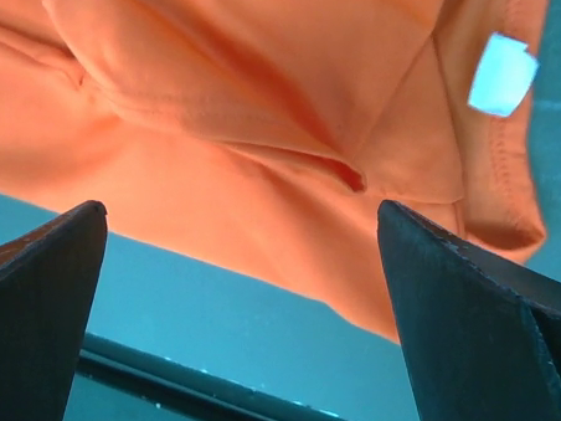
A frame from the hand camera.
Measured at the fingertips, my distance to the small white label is 4 inches.
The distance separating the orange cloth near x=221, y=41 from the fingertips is 3 inches.
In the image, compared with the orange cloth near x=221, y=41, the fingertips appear lower.
